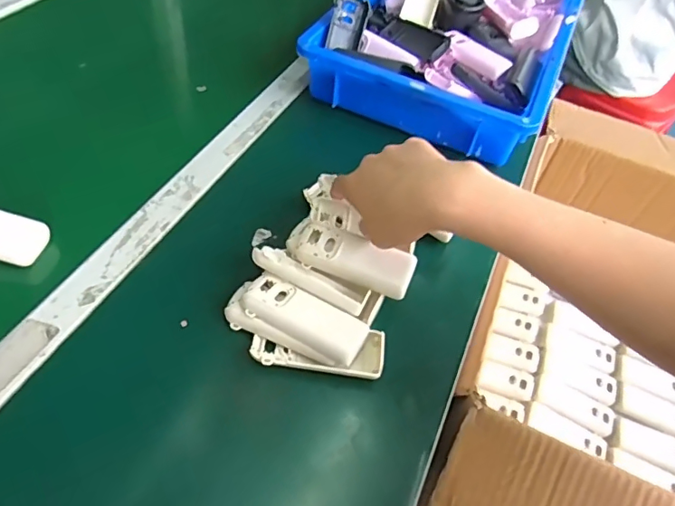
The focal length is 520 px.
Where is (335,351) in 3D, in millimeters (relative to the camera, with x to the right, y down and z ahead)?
(-2, 77, 412)

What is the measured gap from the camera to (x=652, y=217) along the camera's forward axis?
696 mm

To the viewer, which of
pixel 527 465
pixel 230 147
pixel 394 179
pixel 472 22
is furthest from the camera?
pixel 472 22

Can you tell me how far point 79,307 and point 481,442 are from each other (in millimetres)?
354

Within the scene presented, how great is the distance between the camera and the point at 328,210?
511 millimetres

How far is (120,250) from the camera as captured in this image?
48.1 centimetres

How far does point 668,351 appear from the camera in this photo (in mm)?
319

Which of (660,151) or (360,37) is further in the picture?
(660,151)

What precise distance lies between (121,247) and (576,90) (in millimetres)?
1207

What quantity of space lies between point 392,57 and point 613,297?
1.342ft

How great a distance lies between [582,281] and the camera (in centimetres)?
33.2

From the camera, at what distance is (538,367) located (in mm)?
714

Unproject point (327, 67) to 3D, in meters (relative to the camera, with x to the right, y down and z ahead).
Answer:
(-0.012, -0.215, 0.591)

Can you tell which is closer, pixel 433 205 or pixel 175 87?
pixel 433 205

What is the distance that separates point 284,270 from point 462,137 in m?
0.284

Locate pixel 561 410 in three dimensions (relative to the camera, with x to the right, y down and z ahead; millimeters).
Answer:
(286, 200, 671)

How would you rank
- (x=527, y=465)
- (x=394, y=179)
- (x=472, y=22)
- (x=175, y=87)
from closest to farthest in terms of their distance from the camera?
(x=394, y=179), (x=527, y=465), (x=472, y=22), (x=175, y=87)

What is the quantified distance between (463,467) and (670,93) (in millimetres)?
1224

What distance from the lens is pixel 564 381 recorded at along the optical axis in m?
0.692

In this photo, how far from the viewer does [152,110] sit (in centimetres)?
113.2

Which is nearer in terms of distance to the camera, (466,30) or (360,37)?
(360,37)

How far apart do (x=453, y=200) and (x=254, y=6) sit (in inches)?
56.94

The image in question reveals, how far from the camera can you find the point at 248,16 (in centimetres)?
156.6
